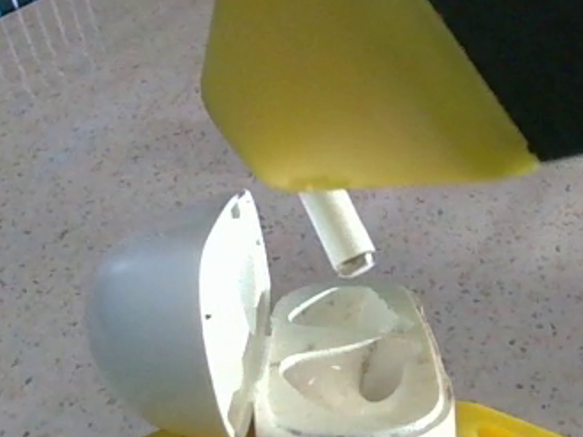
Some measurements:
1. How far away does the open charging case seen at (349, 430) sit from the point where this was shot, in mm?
Approx. 63 mm.
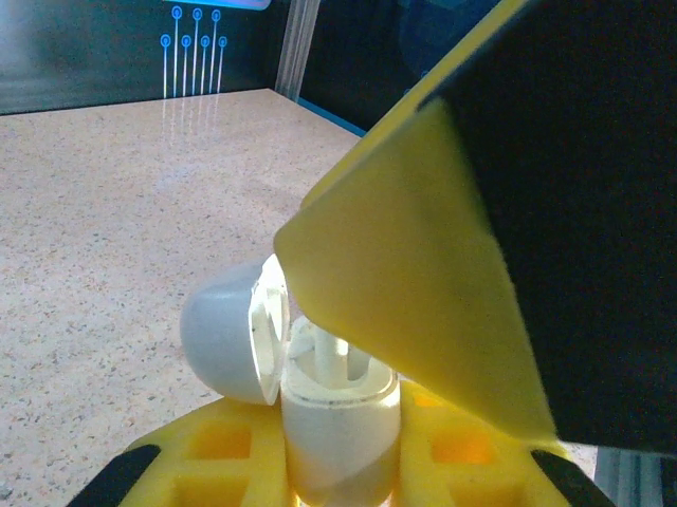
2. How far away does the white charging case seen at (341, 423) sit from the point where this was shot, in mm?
Approx. 60 mm.
